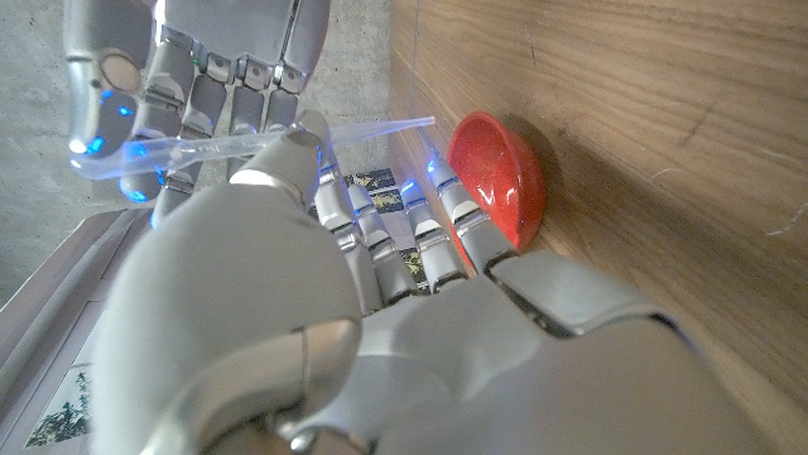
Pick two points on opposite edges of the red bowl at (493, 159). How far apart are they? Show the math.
True size ≈ 13.0 cm
Opposite edges: (459, 124), (541, 217)
Size in pixels = √((541 − 459)² + (217 − 124)²) = 124 px
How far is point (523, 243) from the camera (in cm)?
26.6
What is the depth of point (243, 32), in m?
0.166
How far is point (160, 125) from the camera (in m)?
0.152
